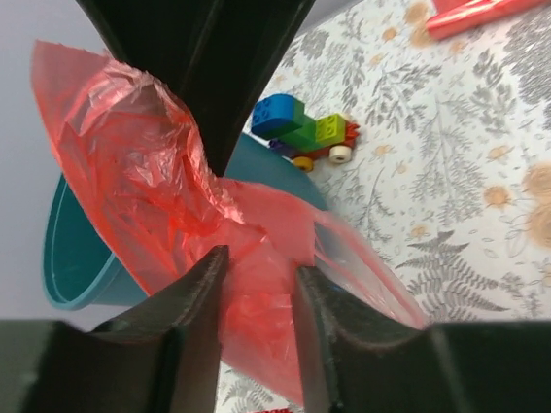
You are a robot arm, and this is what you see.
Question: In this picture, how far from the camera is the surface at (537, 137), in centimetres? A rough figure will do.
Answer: About 36 cm.

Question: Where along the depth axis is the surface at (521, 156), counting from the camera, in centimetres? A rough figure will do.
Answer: About 36 cm.

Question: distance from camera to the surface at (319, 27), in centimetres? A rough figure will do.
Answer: About 63 cm.

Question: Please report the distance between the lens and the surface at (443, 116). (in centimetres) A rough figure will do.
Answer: About 43 cm.

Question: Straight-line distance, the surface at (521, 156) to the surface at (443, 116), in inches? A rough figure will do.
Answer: About 4 in.

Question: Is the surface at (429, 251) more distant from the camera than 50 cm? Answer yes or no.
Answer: No.

